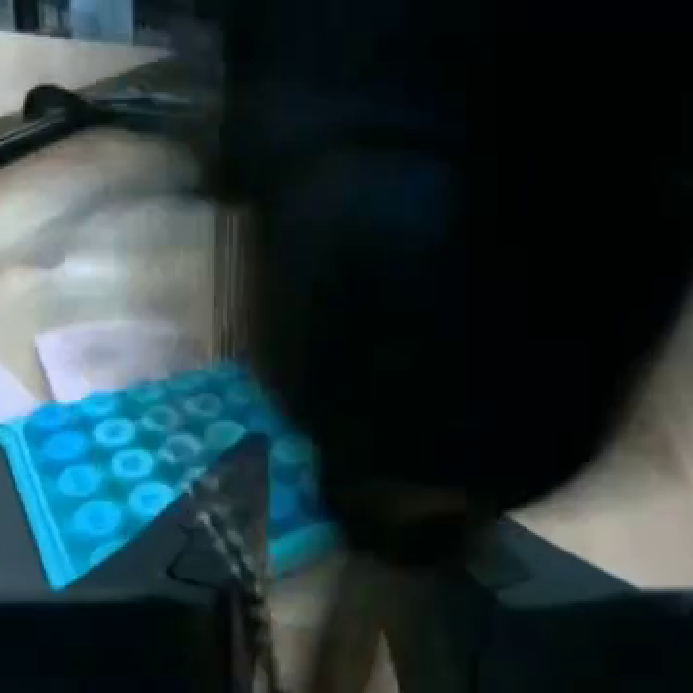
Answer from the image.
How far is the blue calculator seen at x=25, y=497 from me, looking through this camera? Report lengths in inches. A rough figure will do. 9 inches
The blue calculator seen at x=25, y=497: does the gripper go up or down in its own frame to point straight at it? Down
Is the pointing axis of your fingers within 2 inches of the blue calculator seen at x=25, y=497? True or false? False
